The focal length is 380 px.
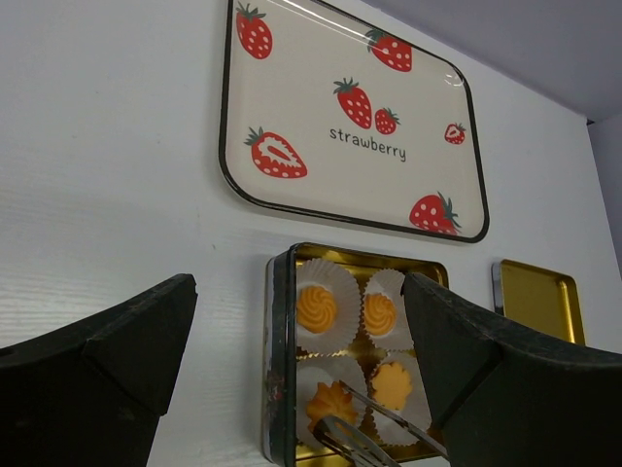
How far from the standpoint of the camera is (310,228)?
37.1cm

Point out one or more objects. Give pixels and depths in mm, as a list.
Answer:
- lid (544, 302): 526 mm
- tray (292, 88): 398 mm
- table (97, 146): 294 mm

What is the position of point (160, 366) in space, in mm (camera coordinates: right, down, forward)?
(-47, 39, 116)

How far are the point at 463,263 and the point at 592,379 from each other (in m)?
0.443

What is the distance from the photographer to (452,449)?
10.0cm

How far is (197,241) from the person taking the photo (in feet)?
1.031

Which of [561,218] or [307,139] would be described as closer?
[307,139]

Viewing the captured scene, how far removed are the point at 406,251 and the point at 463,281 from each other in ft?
0.303

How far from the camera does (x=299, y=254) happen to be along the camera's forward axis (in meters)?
0.318

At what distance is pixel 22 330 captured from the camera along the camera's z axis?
0.801 feet

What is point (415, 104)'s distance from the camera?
1.611 ft

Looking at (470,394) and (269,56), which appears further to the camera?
(269,56)

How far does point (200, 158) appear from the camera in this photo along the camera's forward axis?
332mm

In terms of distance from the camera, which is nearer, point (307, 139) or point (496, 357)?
point (496, 357)

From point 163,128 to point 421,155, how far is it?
0.303m

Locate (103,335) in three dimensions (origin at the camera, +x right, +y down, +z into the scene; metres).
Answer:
(-0.048, 0.022, 0.086)

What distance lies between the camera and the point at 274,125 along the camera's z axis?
0.376 m

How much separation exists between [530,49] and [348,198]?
43.9 centimetres
